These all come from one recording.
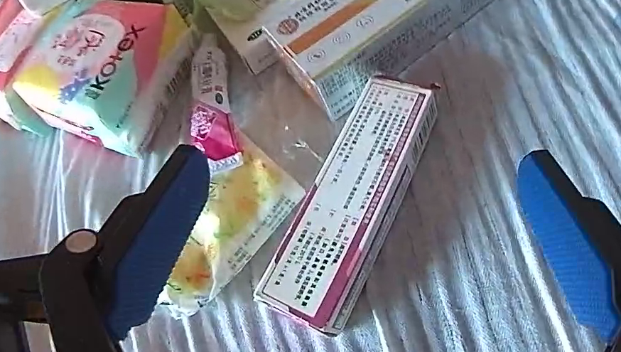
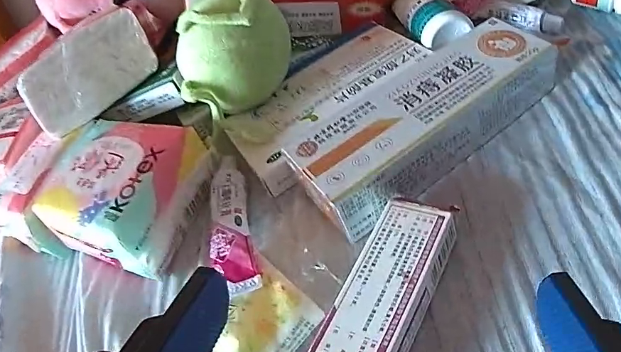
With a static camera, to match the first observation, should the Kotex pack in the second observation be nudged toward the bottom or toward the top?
toward the top
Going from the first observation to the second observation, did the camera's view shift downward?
no
